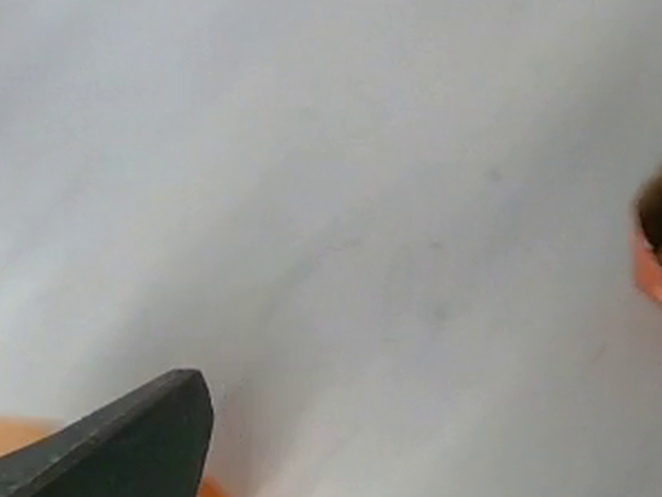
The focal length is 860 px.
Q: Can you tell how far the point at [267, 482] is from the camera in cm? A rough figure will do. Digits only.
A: 46
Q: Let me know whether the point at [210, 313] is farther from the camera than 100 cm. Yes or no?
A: No
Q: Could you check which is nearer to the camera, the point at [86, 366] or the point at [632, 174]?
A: point at [632, 174]
